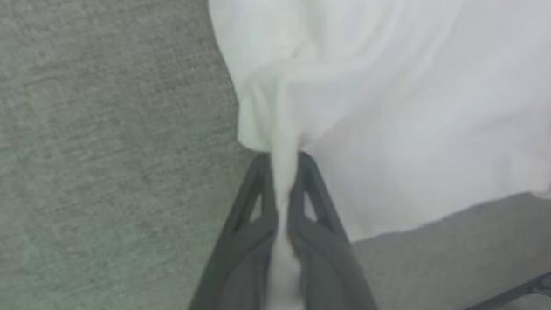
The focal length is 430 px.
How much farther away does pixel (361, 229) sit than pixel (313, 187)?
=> about 2.9 centimetres
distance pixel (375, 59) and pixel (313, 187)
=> about 3.5 centimetres
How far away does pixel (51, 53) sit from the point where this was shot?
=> about 9.9 centimetres
